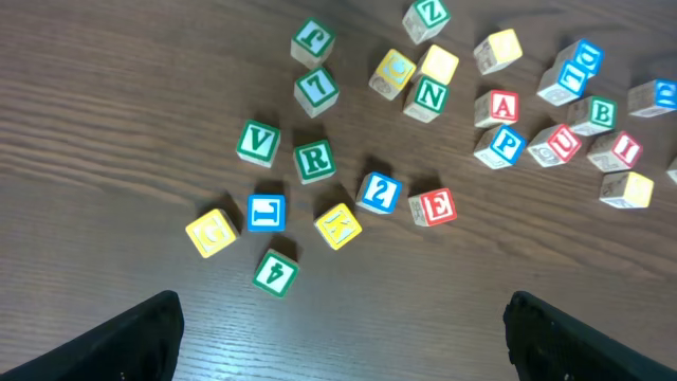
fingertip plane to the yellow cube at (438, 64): 27.4 centimeters
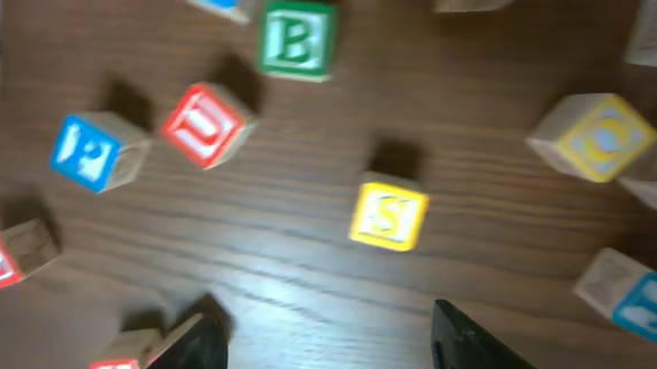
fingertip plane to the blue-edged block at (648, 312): 6.9 centimeters
